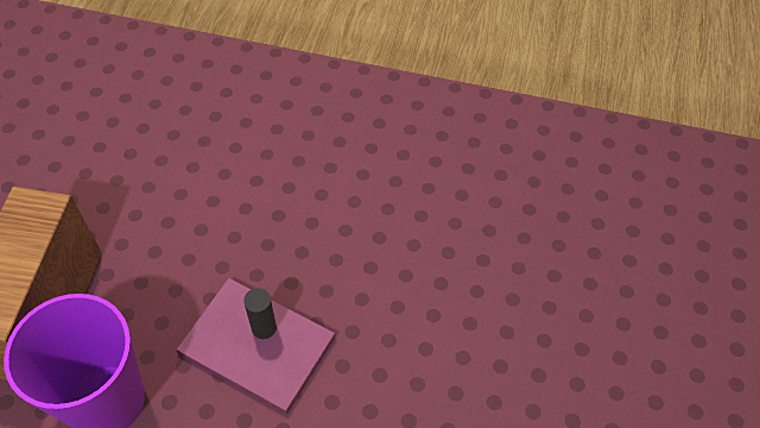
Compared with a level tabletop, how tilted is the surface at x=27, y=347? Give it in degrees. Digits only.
83
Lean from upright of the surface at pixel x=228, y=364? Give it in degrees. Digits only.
90
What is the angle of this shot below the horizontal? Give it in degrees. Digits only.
58
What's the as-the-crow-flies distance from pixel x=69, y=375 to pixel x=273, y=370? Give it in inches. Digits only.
5.9
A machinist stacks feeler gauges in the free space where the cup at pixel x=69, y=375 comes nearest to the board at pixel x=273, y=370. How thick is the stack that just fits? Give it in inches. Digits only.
1.3
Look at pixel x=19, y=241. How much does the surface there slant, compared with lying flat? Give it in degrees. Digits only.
0
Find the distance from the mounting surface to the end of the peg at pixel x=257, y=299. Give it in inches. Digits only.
1.9
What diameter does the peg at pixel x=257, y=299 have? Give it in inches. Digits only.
0.8
